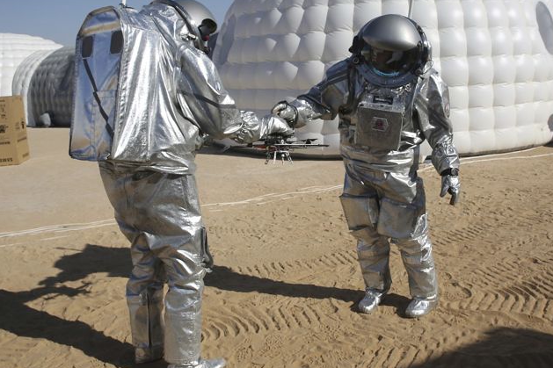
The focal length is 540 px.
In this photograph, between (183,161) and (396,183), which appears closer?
(183,161)

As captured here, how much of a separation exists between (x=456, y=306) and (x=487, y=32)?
637cm

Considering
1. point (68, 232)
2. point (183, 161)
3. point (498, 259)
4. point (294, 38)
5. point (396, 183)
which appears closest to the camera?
point (183, 161)

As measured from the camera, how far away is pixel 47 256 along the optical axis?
16.9ft

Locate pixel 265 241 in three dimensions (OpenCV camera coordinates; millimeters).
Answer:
(-109, 561, 5395)

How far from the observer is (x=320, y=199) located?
672cm

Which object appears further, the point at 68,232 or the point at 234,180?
the point at 234,180

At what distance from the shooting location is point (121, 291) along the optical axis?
4.28 metres

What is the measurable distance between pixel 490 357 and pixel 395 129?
4.65 ft

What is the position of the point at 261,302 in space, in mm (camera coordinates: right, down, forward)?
(-105, 857, 3986)

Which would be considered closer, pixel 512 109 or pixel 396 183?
pixel 396 183

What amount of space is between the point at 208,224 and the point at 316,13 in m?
4.51

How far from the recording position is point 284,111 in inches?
134

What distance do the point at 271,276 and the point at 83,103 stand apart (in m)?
2.26

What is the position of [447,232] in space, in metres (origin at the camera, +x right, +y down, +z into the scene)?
(1.70, 0.48, 5.31)

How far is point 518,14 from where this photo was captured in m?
8.94

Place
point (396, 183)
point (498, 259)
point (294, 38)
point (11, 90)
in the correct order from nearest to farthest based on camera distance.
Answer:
point (396, 183), point (498, 259), point (294, 38), point (11, 90)

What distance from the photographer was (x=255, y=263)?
481cm

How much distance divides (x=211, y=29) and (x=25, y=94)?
16.0 metres

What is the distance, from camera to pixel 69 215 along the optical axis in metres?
6.49

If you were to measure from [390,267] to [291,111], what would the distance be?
6.18 ft

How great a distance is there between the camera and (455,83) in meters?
8.60

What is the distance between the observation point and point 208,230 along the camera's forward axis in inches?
223
